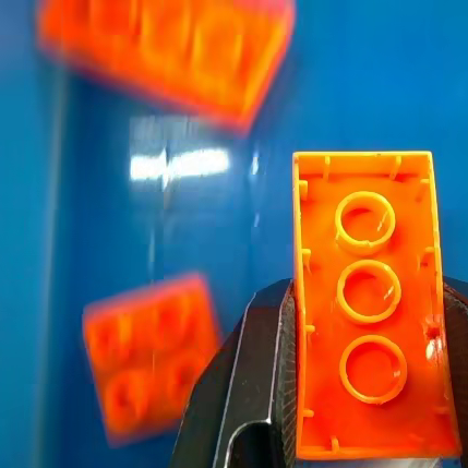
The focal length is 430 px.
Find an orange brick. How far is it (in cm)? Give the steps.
Pixel: (374, 387)
Opposite edges: (374, 153), (378, 457)
Span in pixels = sqrt((378 - 374)^2 + (457 - 153)^2) = 304 px
Actual span ≈ 6.2 cm
Distance = focal length * actual span / span in pixels = 430 * 6.2 / 304 = 8.8 cm
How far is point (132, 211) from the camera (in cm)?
11.5
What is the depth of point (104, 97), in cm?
11.6
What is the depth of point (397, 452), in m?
0.08
